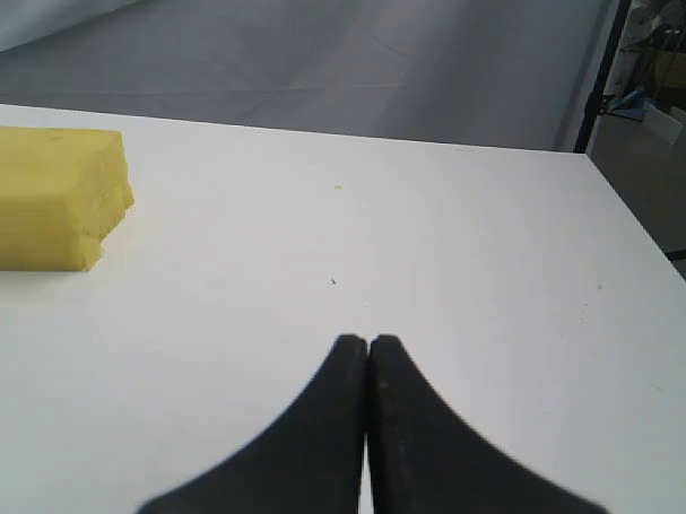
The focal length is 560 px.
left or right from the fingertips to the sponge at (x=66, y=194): left
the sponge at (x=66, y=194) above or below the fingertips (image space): above
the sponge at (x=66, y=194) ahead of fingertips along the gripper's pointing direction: 0.27 m
